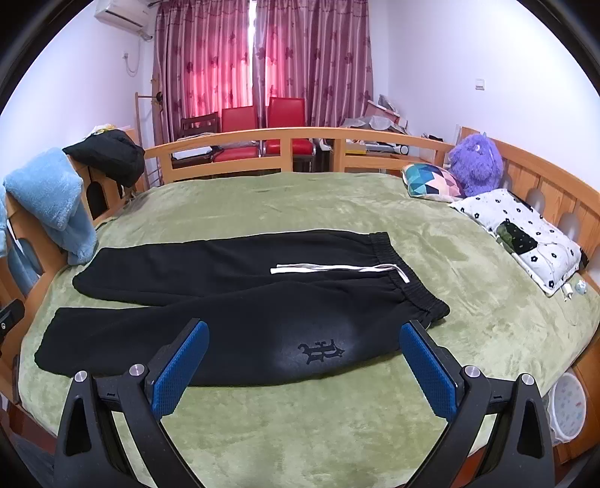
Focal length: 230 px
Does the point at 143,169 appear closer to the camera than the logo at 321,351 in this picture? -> No.
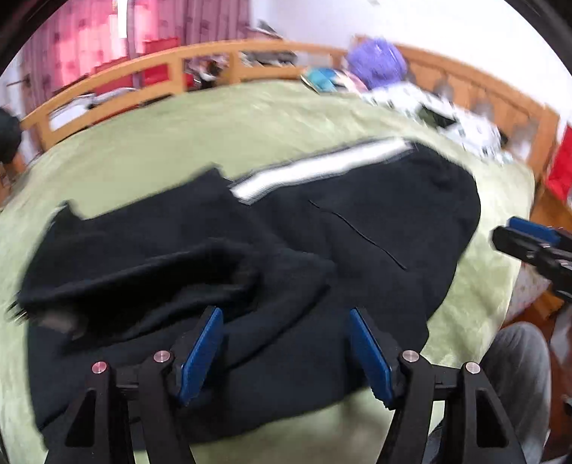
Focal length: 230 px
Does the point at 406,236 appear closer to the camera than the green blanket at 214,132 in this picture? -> Yes.
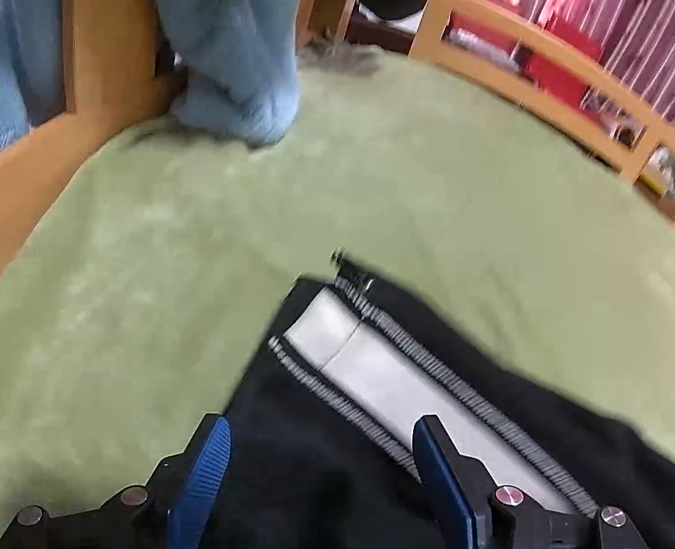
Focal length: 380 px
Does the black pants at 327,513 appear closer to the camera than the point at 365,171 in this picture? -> Yes.
